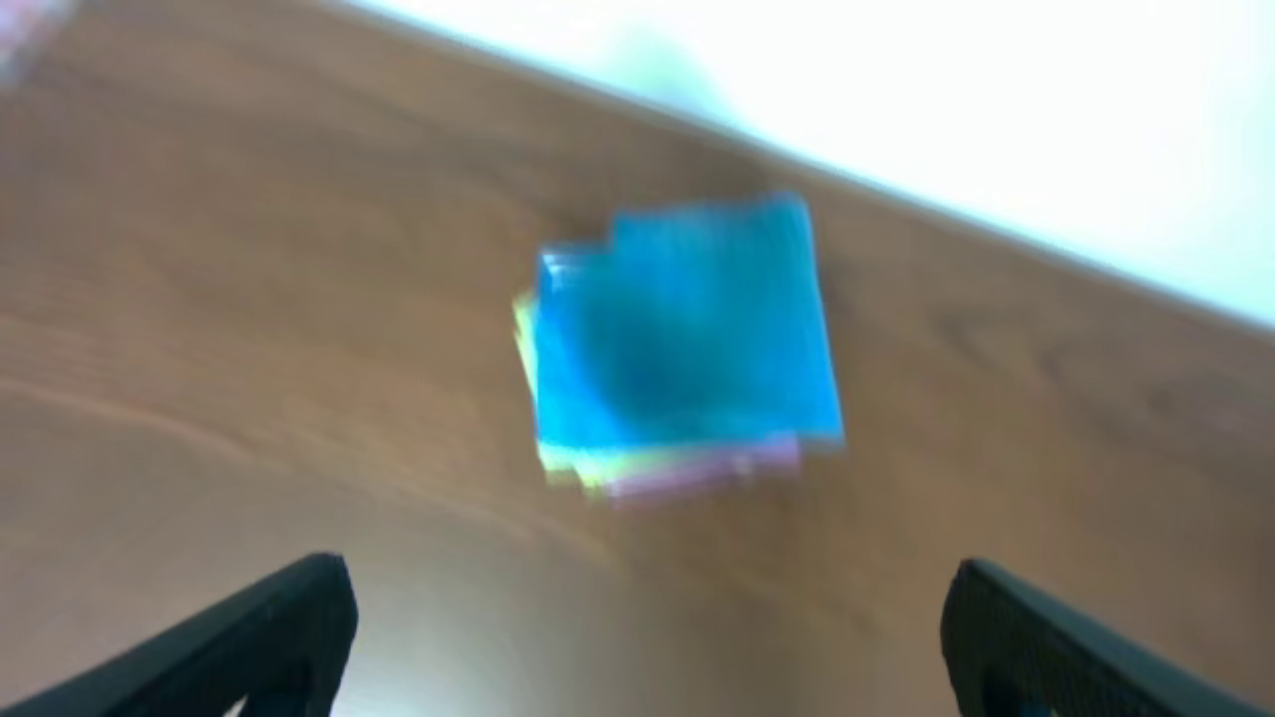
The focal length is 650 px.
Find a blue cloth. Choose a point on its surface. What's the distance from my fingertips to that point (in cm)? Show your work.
Where the fingertips would meet: pixel (635, 588), depth ≈ 9.5 cm
Blue cloth: pixel (680, 315), depth ≈ 34.8 cm
Ahead = object depth - fingertip depth = 34.8 - 9.5 = 25.3 cm
Right of the fingertips ≈ 2.1 cm
Down from the fingertips ≈ -5.7 cm
Straight-line distance = √(ahead² + right² + down²) = √(25.3² + 2.1² + (-5.7)²) = 26.0 cm
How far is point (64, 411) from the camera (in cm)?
39.5
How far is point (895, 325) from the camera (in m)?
0.518
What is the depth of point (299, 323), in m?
0.435
